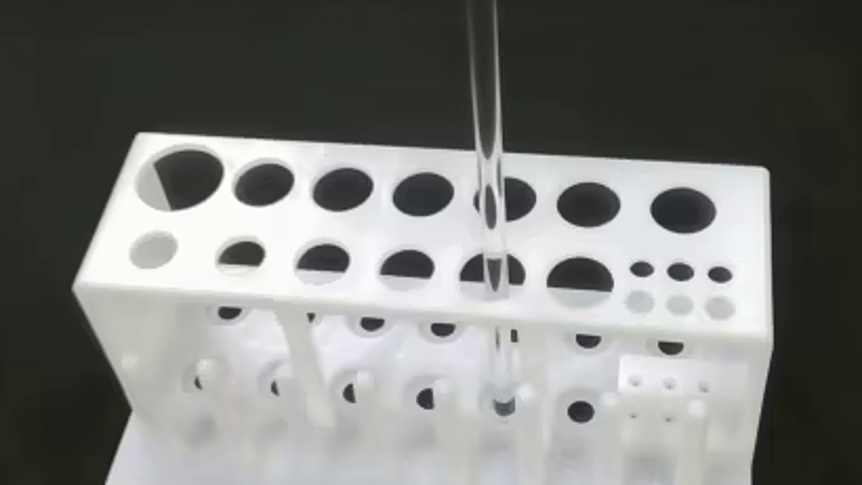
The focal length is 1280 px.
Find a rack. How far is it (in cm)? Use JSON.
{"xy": [442, 347], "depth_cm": 49.8}
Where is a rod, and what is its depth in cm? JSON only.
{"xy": [484, 74], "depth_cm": 36.5}
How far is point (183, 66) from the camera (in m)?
0.625
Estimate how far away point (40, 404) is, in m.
0.503
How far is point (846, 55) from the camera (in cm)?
59.7
